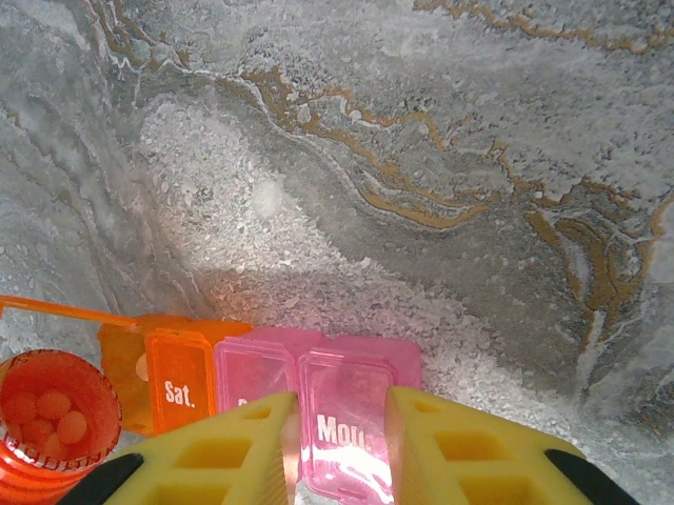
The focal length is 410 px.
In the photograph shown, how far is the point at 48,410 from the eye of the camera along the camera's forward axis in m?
0.116

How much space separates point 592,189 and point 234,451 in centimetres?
9.2

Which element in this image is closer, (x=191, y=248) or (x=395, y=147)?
(x=395, y=147)

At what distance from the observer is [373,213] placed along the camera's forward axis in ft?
0.383

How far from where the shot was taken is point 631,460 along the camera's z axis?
0.307 ft

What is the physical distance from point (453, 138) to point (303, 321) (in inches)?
2.78

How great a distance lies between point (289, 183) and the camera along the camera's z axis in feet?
0.423

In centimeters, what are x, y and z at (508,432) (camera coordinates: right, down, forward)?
(2.9, 3.0, 6.9)

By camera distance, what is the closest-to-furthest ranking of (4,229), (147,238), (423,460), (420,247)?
(423,460) → (420,247) → (147,238) → (4,229)

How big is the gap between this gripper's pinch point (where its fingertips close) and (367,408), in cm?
0.8

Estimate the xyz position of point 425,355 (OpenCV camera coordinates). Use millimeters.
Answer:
(24, 28, 114)

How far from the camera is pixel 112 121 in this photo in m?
0.165

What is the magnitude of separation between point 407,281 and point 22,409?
0.369 ft

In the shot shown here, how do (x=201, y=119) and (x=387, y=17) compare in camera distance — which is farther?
(x=201, y=119)

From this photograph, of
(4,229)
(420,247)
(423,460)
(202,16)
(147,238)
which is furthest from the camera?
(4,229)

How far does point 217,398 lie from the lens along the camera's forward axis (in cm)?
11.7

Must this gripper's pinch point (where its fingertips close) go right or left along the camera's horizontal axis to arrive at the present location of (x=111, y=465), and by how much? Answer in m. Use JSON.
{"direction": "left", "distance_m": 0.035}

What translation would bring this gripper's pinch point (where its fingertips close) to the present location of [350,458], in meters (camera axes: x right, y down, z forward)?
(0.002, 0.016, 0.009)

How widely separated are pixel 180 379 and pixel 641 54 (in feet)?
0.466

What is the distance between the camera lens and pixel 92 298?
183 mm

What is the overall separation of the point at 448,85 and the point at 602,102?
0.035 meters

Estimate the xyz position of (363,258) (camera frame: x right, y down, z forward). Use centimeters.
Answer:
(0.7, 0.2, 12.0)

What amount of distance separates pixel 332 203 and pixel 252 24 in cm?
6.3

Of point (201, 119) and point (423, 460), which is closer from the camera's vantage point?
point (423, 460)

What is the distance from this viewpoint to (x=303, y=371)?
0.341 ft

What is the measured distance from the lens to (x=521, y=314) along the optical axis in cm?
10.1

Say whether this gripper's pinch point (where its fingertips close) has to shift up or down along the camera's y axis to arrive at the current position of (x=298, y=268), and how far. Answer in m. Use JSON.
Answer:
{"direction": "up", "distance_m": 0.030}
